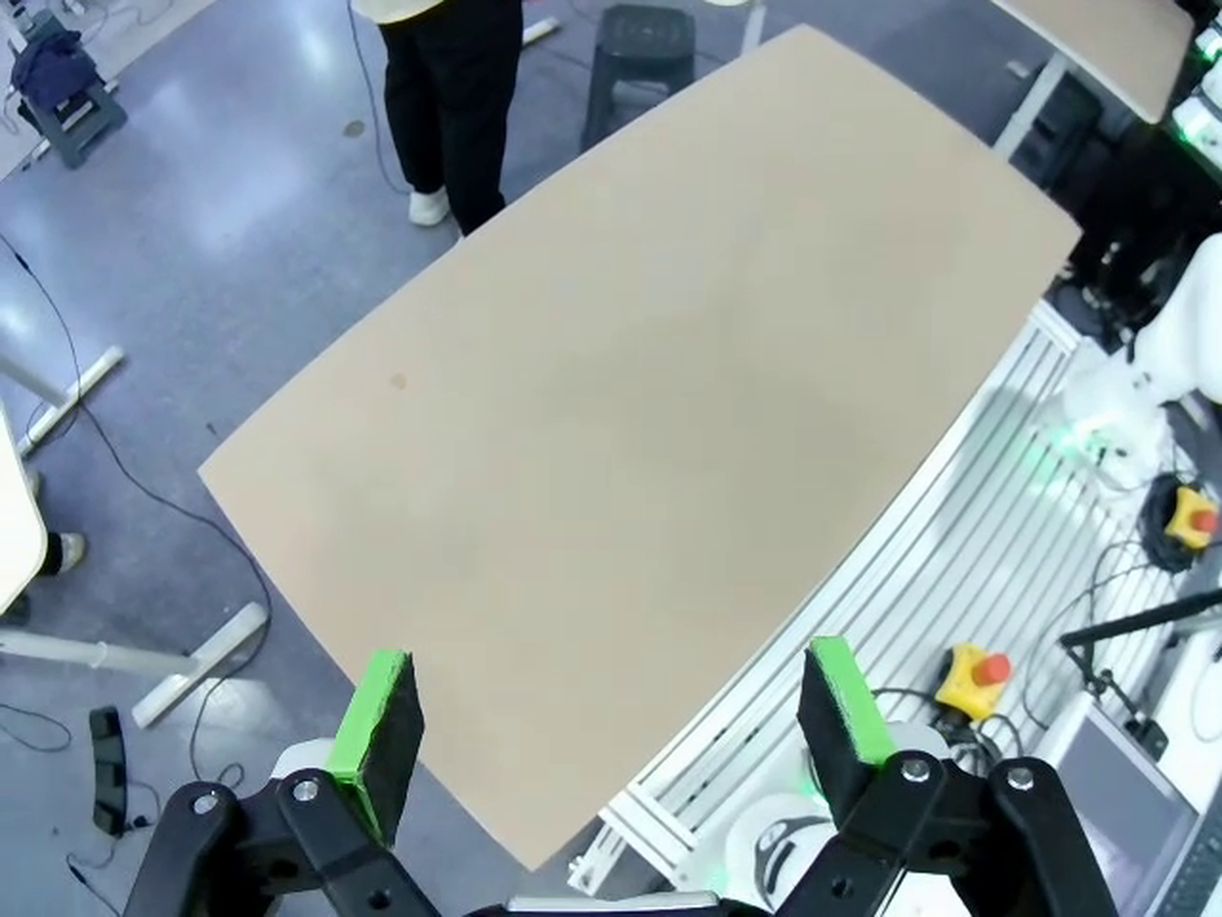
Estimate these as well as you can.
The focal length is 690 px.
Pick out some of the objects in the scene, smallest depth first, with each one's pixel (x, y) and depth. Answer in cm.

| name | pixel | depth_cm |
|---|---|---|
| white shoe | [75, 545] | 154.8 |
| black plastic stool | [634, 42] | 162.6 |
| white shoe | [428, 211] | 184.4 |
| gray step stool | [77, 123] | 214.1 |

